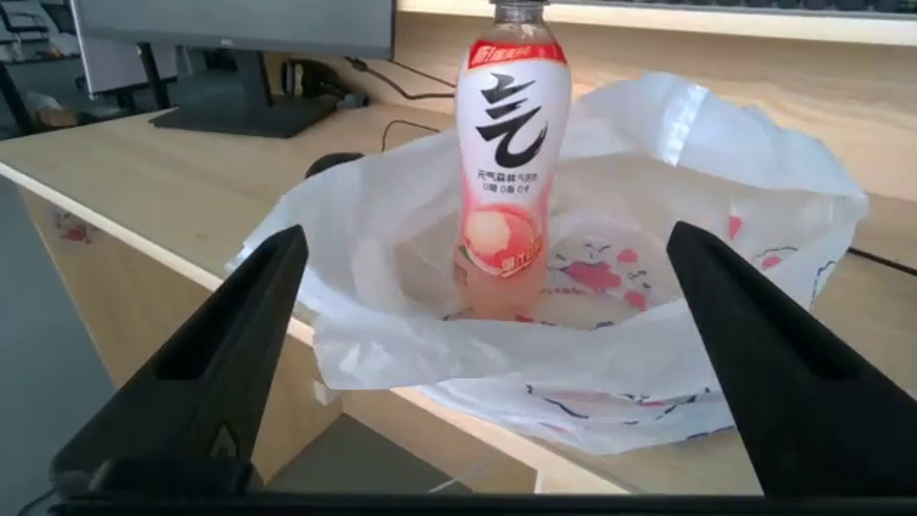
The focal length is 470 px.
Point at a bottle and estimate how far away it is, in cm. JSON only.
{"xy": [513, 88], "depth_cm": 22.8}
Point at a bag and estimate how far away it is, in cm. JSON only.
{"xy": [593, 379], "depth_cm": 18.6}
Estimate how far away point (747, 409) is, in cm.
8.9
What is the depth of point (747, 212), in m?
0.331
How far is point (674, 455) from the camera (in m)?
0.226
